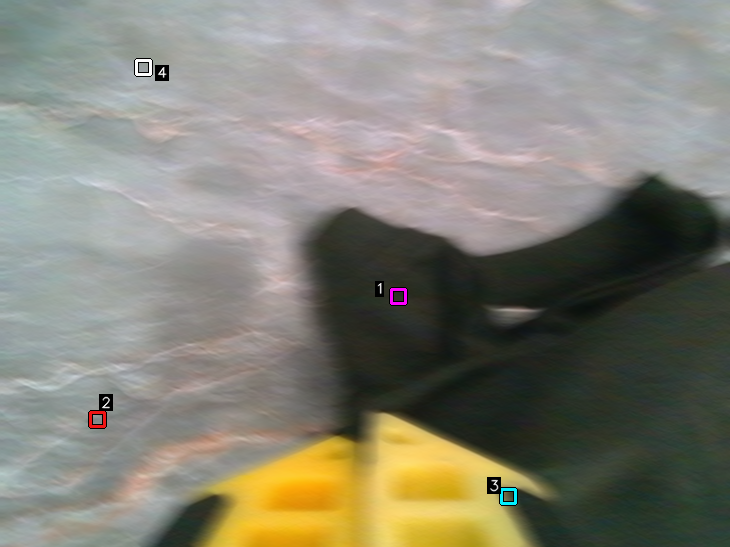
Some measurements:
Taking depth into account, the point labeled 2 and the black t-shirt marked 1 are 3.6 in apart.
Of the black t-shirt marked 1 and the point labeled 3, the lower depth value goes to the point labeled 3.
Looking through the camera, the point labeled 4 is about 4.8 in away.
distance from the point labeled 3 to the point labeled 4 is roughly 5.3 in
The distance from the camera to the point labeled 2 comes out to 4.7 in.
